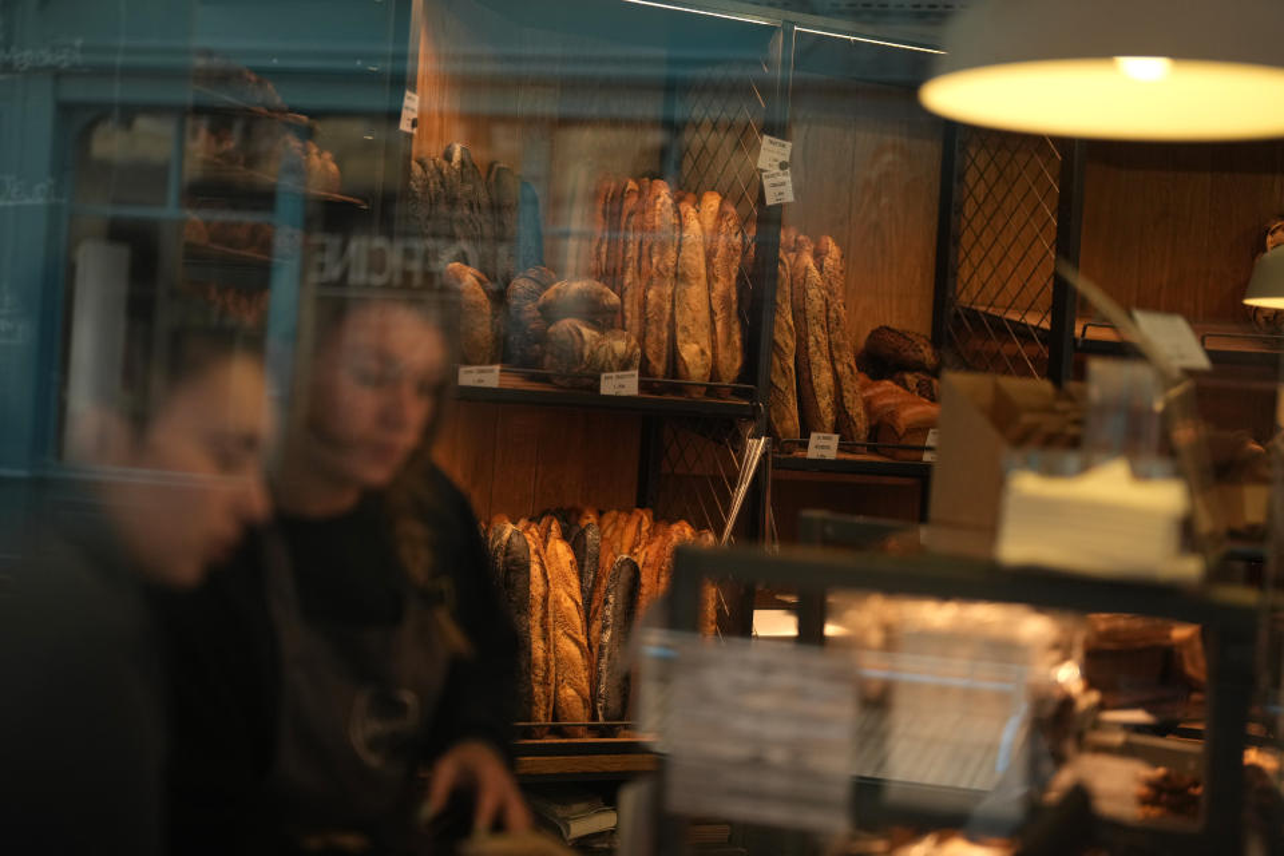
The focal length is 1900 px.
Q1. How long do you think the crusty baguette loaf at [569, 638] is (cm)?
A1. Approx. 48.9 centimetres.

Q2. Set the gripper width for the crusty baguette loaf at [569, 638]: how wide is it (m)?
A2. Approx. 0.073 metres.

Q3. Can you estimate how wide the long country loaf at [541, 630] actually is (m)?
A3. Approx. 0.059 metres.

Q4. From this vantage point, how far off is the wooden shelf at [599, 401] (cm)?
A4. Approx. 474.3 centimetres.

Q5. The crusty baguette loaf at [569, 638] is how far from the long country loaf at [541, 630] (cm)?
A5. Approx. 7.8 centimetres.

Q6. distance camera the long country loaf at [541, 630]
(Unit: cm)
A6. Approx. 464.1 centimetres.

